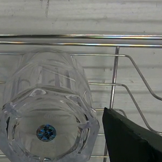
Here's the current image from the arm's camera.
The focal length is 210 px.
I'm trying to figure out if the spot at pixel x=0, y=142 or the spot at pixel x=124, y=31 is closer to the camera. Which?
The spot at pixel x=0, y=142.
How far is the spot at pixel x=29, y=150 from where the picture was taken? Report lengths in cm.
Approximately 13.7 cm.
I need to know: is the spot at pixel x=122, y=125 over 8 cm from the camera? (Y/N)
Y.
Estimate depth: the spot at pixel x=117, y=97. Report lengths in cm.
Approximately 26.6 cm.
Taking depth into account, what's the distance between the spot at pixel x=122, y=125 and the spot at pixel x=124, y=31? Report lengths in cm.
Approximately 15.7 cm.
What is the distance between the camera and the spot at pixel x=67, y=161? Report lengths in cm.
Approximately 14.3 cm.
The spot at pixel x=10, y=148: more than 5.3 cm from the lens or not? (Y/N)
Y.
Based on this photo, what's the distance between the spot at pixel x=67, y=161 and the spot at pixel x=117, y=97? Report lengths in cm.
Approximately 13.9 cm.
